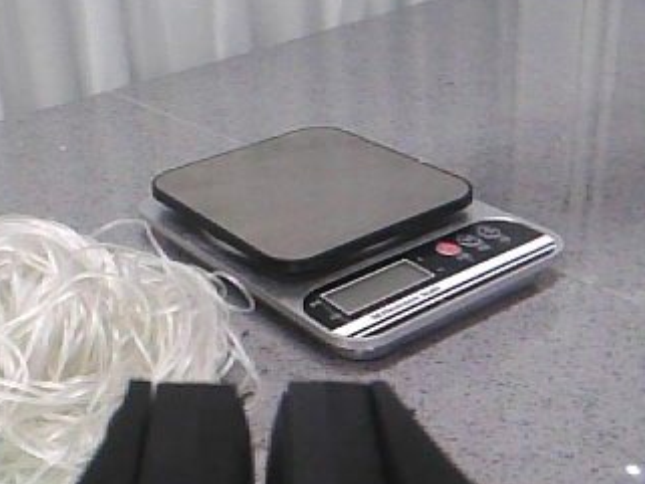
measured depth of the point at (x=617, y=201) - 59 centimeters
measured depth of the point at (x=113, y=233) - 59 centimeters
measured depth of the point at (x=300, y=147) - 59 centimeters
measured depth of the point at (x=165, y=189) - 55 centimeters
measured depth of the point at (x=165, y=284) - 41 centimeters
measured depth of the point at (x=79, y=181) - 66 centimeters
